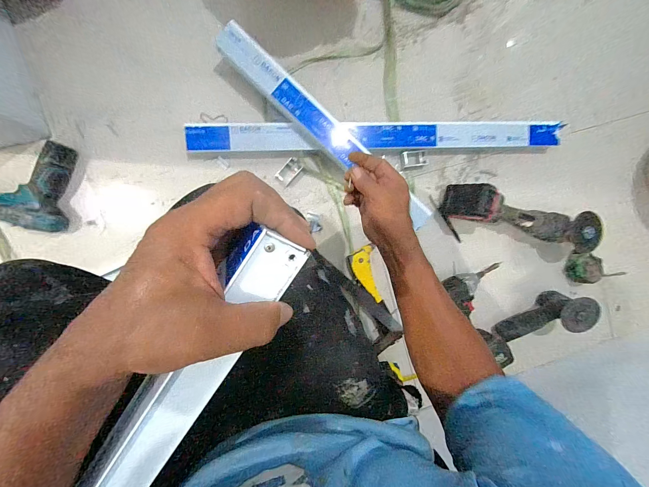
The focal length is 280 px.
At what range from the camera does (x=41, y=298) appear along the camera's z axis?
0.265 m

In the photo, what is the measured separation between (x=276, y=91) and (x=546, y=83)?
2.227ft

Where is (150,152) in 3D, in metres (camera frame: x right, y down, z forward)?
(-0.397, -0.207, 0.630)

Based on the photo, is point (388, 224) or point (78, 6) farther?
point (78, 6)

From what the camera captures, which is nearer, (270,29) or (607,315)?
(270,29)

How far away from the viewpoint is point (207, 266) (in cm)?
15.8

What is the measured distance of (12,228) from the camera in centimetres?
57.2

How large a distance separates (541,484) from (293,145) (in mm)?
632

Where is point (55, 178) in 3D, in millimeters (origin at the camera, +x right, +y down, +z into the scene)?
(-559, -135, 573)

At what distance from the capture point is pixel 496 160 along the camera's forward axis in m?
0.705

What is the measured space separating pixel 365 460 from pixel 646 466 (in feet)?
2.288

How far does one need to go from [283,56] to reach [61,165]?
0.532 meters

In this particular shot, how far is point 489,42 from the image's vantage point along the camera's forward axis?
695 millimetres

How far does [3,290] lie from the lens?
24.1cm

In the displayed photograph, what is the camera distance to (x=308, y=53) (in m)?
0.647

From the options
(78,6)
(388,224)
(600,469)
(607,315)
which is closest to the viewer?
(600,469)

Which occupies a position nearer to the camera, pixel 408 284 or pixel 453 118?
pixel 408 284

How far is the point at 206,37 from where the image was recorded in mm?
624

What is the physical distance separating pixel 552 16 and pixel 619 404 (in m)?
0.948

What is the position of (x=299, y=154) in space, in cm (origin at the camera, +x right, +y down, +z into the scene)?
(-5.8, -20.7, 64.2)

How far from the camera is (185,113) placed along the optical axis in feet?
2.042

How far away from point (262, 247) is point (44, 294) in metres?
0.257

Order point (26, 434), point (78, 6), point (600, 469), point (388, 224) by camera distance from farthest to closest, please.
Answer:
point (78, 6)
point (388, 224)
point (600, 469)
point (26, 434)
